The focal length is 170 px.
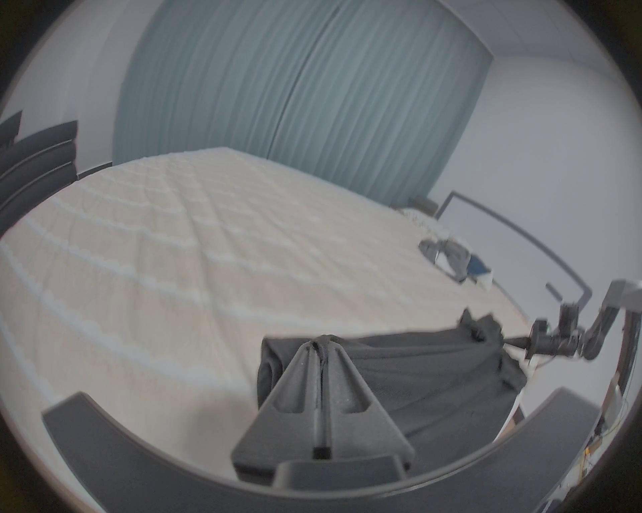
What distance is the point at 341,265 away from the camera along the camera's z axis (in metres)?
0.319

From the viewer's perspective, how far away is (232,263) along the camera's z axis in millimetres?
215

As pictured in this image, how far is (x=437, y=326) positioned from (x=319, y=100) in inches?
65.21

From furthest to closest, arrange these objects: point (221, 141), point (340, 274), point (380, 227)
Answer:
1. point (221, 141)
2. point (380, 227)
3. point (340, 274)

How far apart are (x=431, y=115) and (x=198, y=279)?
85.82 inches

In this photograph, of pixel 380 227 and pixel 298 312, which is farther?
pixel 380 227

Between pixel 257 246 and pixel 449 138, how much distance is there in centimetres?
225.1

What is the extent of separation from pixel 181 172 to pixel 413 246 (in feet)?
2.827

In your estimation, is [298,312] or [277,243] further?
[277,243]

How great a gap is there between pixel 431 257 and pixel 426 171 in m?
1.558

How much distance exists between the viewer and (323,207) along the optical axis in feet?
1.897

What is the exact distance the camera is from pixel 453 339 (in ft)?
0.815

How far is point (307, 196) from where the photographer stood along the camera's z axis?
62.6 centimetres

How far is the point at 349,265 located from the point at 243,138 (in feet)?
4.885

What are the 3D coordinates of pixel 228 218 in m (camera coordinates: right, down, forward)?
(-0.171, -0.072, 0.296)

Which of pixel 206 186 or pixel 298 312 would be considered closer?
pixel 298 312

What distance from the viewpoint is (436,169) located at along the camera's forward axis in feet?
5.199

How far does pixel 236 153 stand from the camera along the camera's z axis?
0.924 metres

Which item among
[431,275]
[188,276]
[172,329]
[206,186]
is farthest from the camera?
[431,275]

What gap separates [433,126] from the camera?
1.294m

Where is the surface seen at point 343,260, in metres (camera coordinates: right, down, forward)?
(0.046, 0.006, 0.338)

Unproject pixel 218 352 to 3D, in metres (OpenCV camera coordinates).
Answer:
(-0.088, 0.082, 0.125)

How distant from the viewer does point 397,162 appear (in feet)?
4.966
